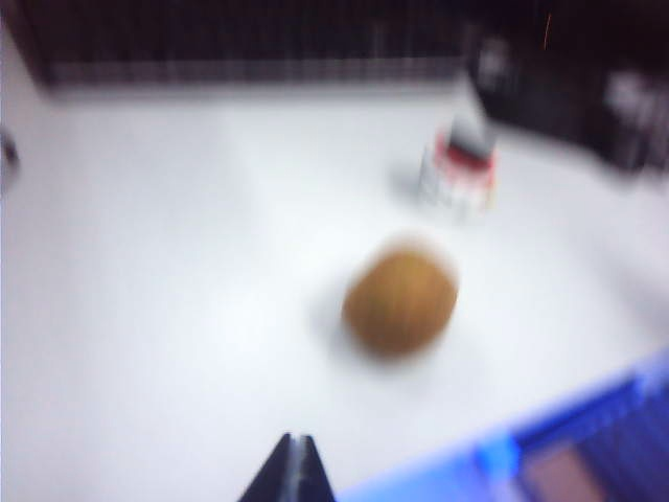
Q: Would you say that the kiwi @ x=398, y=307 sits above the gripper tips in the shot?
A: Yes.
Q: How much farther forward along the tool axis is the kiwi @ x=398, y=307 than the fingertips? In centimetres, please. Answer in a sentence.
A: The remaining forward travel before the fingers are even with the kiwi @ x=398, y=307 is 11.9 centimetres.
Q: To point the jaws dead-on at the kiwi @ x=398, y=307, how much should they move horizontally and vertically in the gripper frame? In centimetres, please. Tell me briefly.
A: You'd move 3.4 centimetres right and 5.2 centimetres down.
